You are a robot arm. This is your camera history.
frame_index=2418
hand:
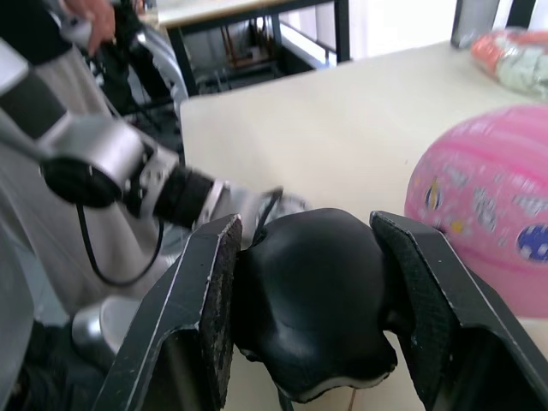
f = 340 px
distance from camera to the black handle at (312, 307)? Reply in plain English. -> It's about 70 millimeters away.
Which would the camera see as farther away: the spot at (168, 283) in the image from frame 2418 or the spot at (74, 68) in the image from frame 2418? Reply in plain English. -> Farther: the spot at (74, 68) in the image from frame 2418
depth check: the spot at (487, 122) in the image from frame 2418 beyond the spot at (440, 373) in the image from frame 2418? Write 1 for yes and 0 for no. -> 1
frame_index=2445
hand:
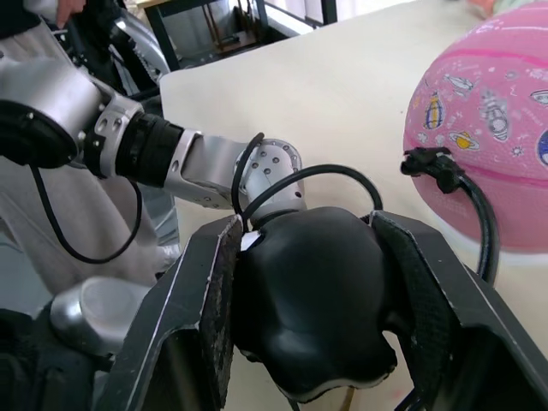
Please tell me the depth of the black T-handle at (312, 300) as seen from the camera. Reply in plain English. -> Depth: 71 millimeters.
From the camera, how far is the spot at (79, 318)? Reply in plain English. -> Depth: 395 millimeters.
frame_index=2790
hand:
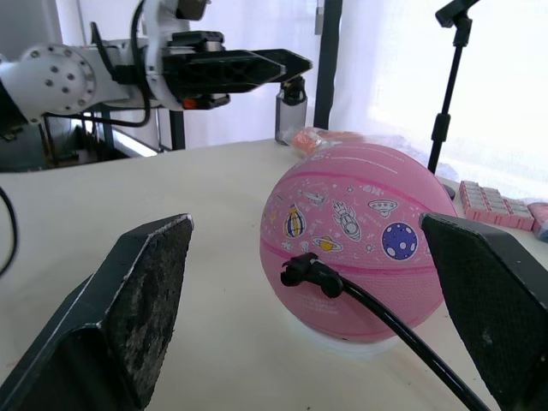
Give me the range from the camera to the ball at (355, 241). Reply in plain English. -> 233 millimeters from the camera.
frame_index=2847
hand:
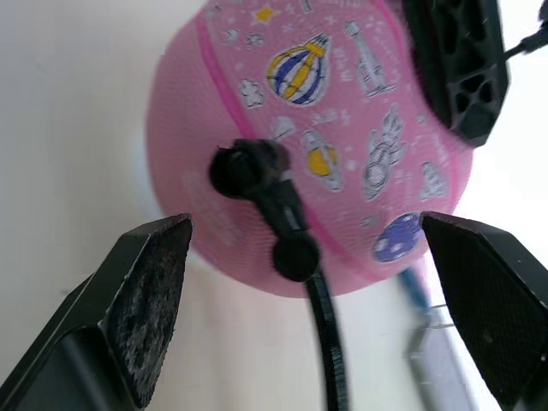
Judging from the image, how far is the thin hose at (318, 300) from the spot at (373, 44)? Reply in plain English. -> Straight line: 91 millimeters.
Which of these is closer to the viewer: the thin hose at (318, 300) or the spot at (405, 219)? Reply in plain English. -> The thin hose at (318, 300).
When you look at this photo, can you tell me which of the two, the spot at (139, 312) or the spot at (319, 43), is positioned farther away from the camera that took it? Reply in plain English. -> The spot at (319, 43) is deeper.
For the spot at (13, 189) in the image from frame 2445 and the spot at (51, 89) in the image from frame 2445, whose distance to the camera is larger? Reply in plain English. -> The spot at (13, 189) in the image from frame 2445, by depth.
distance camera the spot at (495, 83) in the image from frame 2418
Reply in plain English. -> 643 millimeters.
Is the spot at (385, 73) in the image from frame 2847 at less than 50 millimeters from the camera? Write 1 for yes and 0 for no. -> 0
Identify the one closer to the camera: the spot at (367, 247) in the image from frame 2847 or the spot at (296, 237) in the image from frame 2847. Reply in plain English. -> Going with the spot at (296, 237) in the image from frame 2847.
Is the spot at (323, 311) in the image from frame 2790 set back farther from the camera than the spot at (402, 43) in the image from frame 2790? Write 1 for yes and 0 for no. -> 0
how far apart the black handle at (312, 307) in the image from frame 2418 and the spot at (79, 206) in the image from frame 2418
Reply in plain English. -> The distance is about 312 millimeters.
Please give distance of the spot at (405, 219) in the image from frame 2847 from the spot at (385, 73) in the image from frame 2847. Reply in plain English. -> Around 54 millimeters, point to point.
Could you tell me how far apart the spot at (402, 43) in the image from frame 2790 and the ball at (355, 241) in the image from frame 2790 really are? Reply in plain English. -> Best guess: 813 millimeters.
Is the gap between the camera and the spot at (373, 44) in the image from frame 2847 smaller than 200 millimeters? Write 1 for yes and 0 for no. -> 1
